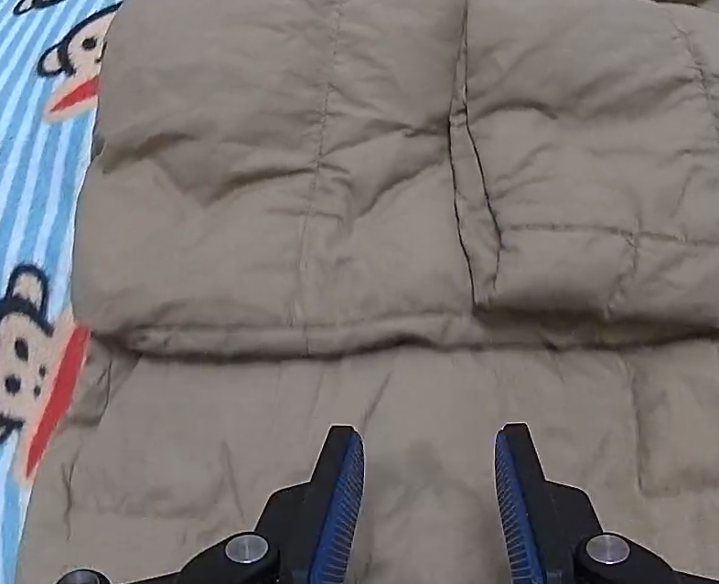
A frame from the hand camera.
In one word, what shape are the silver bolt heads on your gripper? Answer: Round
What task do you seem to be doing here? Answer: I seem to be folding a padded garment laid out on a bed or similar surface.
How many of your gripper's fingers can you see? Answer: Two fingers.
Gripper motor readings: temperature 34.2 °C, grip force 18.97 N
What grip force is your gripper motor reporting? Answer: 18.97 N
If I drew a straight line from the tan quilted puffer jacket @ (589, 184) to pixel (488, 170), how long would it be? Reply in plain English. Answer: The segment joining the tan quilted puffer jacket @ (589, 184) and pixel (488, 170) has a length of 3.5cm.
